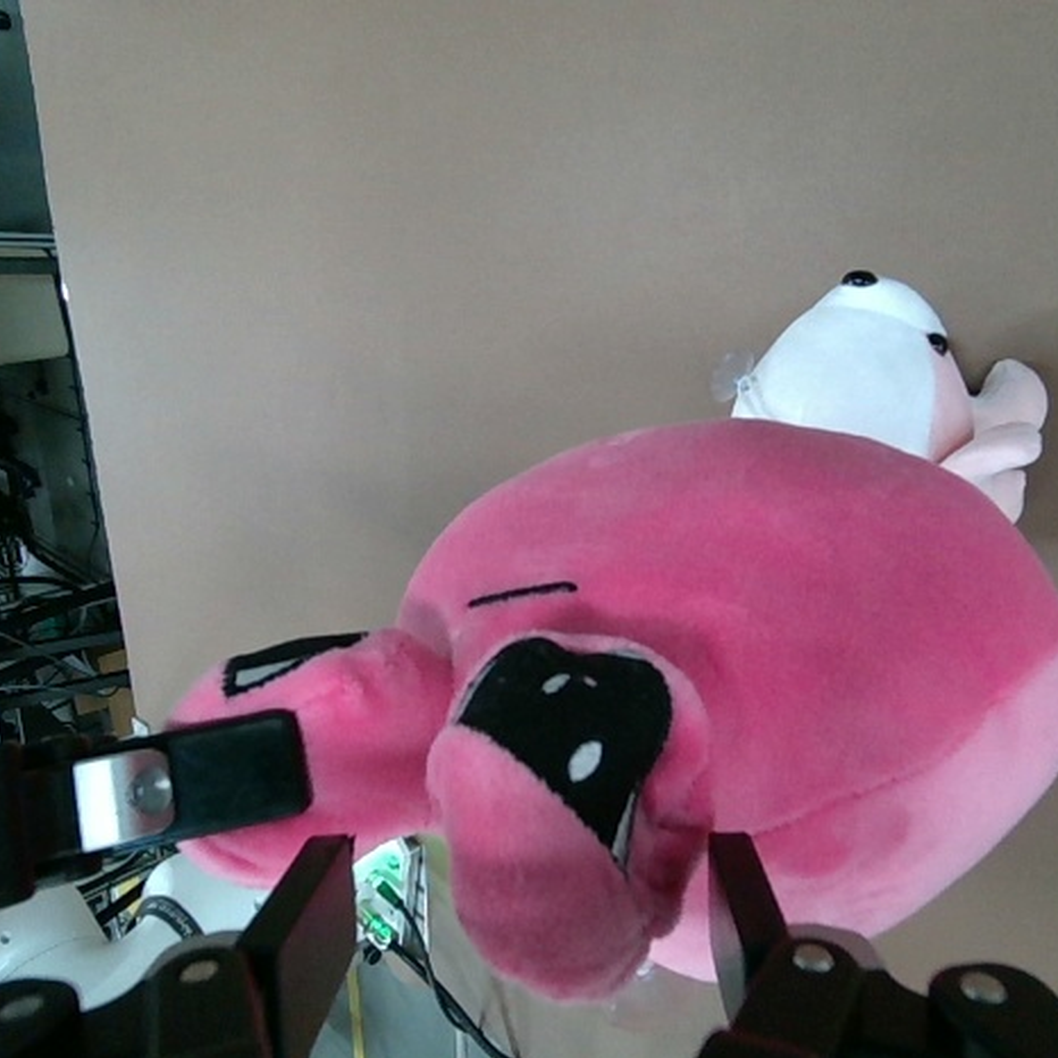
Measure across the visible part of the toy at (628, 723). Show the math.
True size: about 12.0 cm
Edges: (558, 456), (694, 974)
Size in pixels = sqrt((694 - 558)^2 + (974 - 456)^2) = 536 px
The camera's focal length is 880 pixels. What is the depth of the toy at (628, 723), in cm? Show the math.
Depth = focal length * true size / size in pixels = 880 * 12.0 / 536 = 19.7 cm
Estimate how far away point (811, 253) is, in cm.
52.5
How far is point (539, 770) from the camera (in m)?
0.143
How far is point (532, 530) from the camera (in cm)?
20.2
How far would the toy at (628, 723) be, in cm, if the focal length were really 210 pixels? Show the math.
Depth = focal length * true size / size in pixels = 210 * 12.0 / 536 = 4.7 cm
